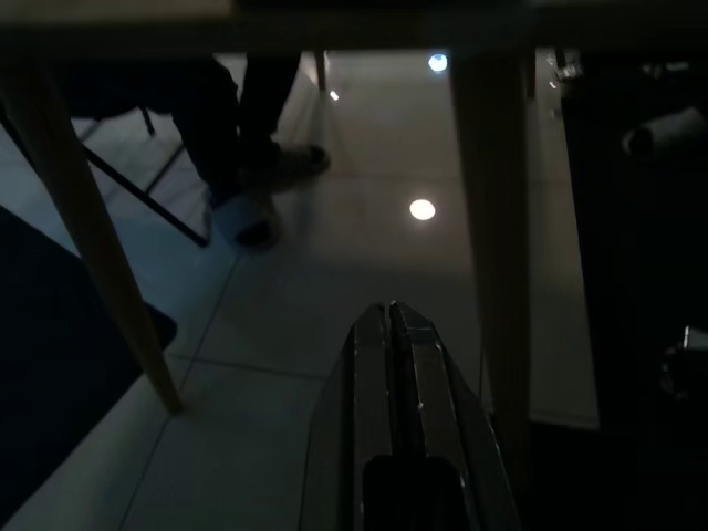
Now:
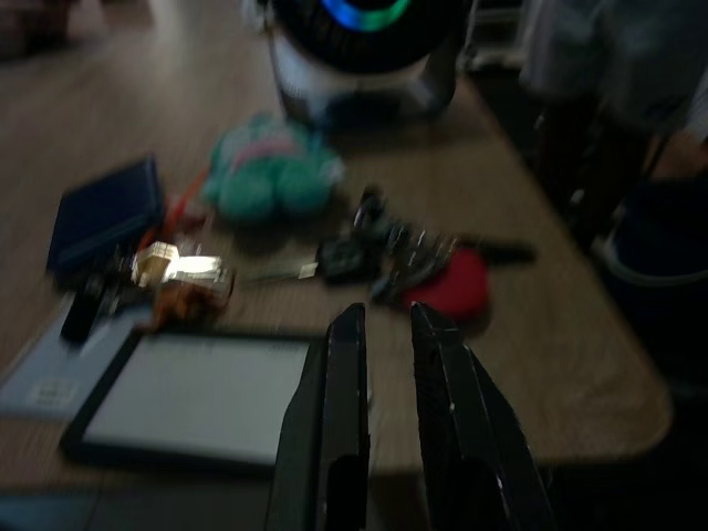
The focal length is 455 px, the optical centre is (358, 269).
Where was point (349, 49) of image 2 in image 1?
out of view
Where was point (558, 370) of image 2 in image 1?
out of view
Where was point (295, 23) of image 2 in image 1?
out of view
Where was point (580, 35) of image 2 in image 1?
out of view
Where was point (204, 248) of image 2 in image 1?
out of view
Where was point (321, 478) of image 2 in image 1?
on the gripper
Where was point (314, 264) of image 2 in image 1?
out of view
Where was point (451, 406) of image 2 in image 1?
on the gripper
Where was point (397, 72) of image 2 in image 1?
out of view
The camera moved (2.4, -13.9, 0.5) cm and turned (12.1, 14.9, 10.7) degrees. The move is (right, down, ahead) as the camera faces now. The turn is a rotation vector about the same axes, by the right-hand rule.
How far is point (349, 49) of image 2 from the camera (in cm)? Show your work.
Match in image 1: out of view, so can't triangulate
Estimated depth ≈ 30.2 cm
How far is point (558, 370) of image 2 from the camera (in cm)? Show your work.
Match in image 1: out of view, so can't triangulate
Estimated depth ≈ 18.7 cm
